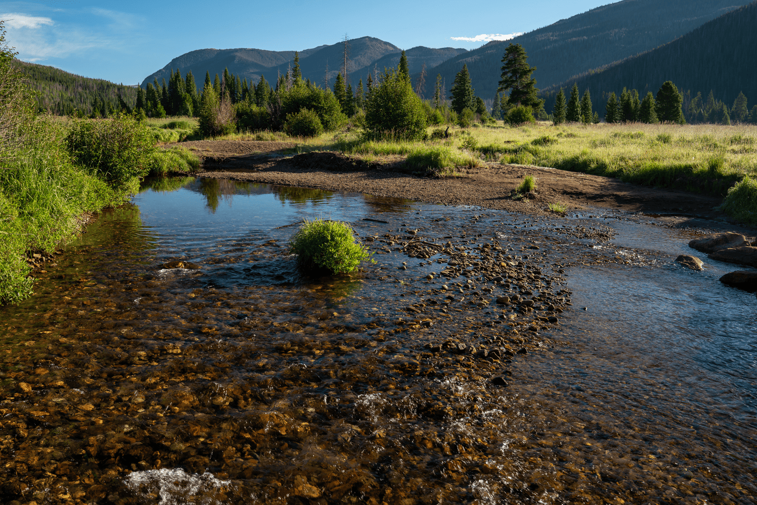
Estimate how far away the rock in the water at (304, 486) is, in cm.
324.0
